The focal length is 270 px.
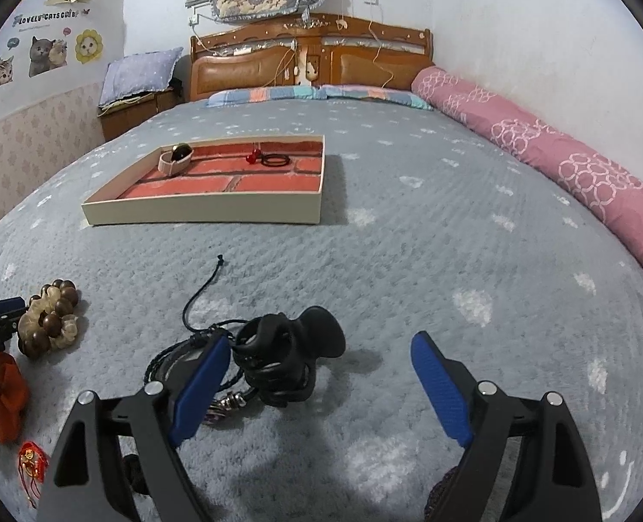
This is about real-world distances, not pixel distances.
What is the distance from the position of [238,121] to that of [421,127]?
0.589m

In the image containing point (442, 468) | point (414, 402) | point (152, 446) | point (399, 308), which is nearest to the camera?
point (152, 446)

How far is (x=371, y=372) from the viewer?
143mm

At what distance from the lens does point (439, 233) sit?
0.830 ft

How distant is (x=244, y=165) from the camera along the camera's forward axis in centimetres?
38.9

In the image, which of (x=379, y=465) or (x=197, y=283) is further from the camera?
(x=197, y=283)

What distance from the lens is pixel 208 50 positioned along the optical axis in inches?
53.86

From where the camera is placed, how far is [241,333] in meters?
0.121

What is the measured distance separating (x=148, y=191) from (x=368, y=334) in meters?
0.370

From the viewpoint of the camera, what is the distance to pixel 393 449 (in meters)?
0.104

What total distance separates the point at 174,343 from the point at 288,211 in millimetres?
159

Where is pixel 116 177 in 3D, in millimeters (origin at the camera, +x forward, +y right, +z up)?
(311, -325, 132)

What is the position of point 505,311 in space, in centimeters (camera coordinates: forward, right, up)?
(17.2, 14.7, -4.0)

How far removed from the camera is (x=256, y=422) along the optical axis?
4.63 inches

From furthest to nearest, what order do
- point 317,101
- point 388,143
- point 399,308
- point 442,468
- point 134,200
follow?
point 317,101, point 388,143, point 134,200, point 399,308, point 442,468

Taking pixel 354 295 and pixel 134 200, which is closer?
pixel 354 295

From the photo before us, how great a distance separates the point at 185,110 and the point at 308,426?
1570 mm

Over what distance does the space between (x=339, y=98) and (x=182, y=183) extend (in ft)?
4.076

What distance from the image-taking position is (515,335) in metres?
0.153

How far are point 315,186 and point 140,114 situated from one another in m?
1.851

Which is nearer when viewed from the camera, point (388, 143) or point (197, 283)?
point (197, 283)

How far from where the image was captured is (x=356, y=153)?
0.454m

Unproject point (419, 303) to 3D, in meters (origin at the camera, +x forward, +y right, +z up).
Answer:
(0.183, 0.072, -0.031)
